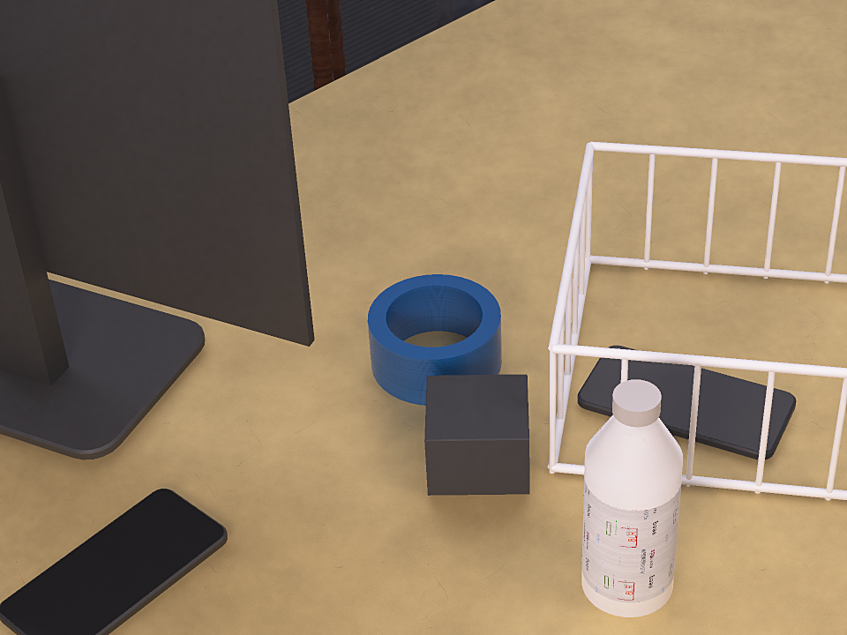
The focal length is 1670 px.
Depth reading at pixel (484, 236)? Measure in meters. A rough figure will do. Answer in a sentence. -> Its depth is about 1.5 m.
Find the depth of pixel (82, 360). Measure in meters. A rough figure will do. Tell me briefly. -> 1.3 m.
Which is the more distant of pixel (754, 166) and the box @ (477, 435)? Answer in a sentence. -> Pixel (754, 166) is the more distant one.
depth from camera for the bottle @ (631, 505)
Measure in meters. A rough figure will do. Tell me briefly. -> Approximately 1.1 m.
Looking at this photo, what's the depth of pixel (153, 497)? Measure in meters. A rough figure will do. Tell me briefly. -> Maybe 1.2 m.
